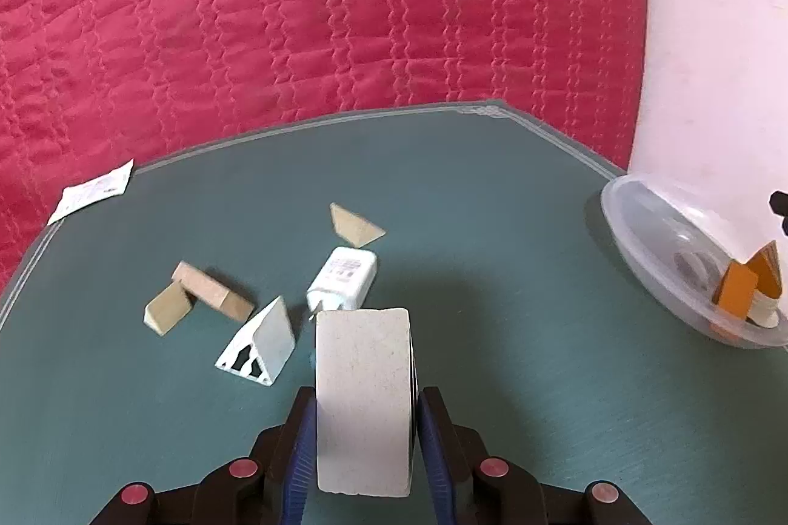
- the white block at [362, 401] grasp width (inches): 1.2
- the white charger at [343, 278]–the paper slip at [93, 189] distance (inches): 18.9
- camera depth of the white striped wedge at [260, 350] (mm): 174
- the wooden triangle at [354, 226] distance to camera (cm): 26.4
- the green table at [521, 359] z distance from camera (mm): 195
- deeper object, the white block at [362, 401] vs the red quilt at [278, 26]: red quilt
